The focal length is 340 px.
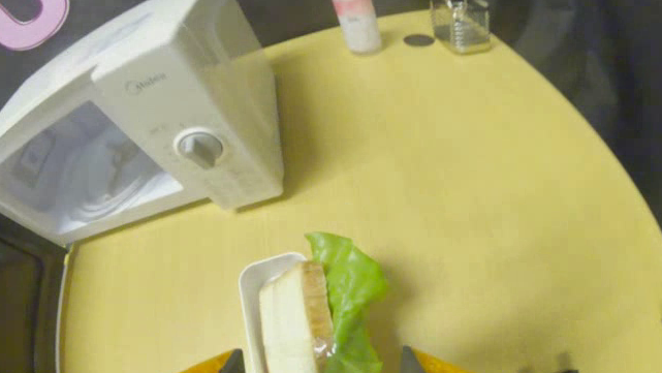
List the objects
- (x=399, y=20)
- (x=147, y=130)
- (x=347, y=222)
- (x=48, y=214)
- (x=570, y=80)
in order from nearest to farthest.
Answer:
(x=147, y=130) < (x=347, y=222) < (x=48, y=214) < (x=399, y=20) < (x=570, y=80)

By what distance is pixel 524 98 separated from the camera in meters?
0.401

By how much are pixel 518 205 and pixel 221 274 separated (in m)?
0.341

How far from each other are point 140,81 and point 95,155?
40.6 centimetres

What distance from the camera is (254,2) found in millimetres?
534

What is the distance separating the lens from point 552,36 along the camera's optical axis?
620mm

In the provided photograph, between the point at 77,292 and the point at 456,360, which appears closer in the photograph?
the point at 456,360

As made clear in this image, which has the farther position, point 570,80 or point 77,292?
point 570,80

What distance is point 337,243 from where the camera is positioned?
21.8cm

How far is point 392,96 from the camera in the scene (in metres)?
0.458

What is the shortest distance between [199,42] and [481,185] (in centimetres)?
31.8

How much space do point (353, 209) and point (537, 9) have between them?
75.2 cm

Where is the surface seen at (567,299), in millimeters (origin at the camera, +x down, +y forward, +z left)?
(113, 241, -229)

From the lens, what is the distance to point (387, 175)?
378 millimetres

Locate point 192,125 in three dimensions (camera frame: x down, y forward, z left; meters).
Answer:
(-0.062, 0.264, 0.117)

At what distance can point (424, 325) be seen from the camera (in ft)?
0.877

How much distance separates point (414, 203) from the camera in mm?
347

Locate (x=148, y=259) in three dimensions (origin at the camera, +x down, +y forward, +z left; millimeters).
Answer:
(107, 394, 249)

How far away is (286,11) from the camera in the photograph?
56.9 cm

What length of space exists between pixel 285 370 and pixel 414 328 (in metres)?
0.127

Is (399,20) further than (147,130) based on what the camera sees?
Yes

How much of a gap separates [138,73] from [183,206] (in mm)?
266

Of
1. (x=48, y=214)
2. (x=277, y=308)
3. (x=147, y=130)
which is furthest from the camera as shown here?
(x=48, y=214)
